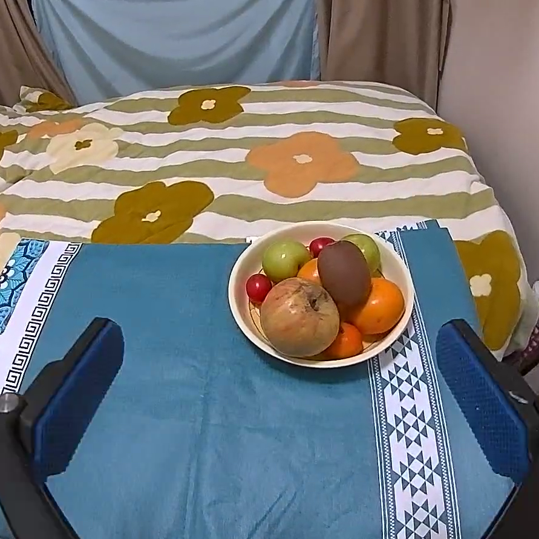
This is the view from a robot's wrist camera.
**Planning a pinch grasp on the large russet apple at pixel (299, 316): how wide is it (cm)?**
That'd be about 7.2 cm.

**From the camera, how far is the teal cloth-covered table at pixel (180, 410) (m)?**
Approximately 0.321 m.

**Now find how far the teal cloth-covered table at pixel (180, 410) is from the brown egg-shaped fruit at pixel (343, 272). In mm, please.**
Roughly 210 mm in a straight line.

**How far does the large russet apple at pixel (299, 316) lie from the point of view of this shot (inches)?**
The camera is 11.9 in from the large russet apple at pixel (299, 316).

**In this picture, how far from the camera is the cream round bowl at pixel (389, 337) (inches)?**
I'd estimate 13.4 in.

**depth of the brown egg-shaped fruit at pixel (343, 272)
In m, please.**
I'd say 0.342 m.

